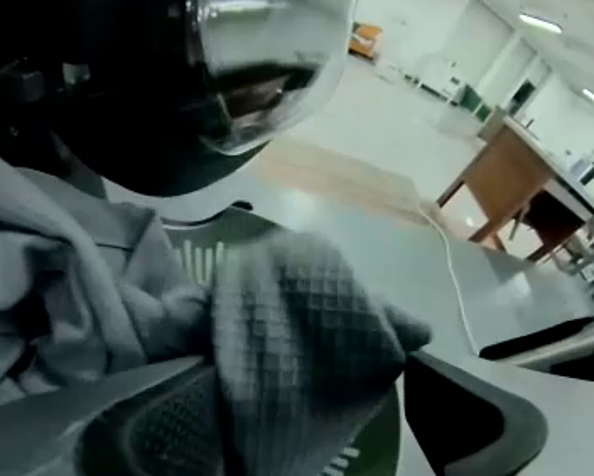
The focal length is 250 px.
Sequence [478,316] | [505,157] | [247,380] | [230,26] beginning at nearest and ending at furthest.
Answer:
1. [247,380]
2. [230,26]
3. [478,316]
4. [505,157]

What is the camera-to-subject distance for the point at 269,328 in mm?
89

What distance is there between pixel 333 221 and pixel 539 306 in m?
1.07

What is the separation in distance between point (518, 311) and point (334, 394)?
112.8 centimetres

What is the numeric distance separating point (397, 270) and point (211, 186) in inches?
22.47

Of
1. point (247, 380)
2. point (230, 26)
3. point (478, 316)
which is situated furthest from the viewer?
point (478, 316)

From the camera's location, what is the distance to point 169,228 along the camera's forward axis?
10.64 inches

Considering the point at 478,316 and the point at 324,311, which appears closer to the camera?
the point at 324,311

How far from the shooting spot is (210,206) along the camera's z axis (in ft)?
2.06

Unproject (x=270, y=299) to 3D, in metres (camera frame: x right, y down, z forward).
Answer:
(-0.010, 0.023, 0.092)

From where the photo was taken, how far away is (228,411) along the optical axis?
0.08 m

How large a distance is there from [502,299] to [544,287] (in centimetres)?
55.6

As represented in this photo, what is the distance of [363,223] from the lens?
2.553ft

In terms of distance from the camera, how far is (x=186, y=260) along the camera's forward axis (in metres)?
0.32

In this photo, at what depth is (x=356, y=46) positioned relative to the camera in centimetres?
413.4

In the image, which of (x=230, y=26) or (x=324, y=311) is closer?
(x=324, y=311)

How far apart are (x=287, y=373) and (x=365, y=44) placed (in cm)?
567.9

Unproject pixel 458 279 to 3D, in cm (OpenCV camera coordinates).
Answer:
(54.1, 14.4, 76.1)

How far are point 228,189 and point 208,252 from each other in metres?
0.41

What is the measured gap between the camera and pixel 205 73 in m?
0.16

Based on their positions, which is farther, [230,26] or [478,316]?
[478,316]

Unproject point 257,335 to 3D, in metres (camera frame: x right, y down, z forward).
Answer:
(-0.014, 0.035, 0.088)

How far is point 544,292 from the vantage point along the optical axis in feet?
3.14
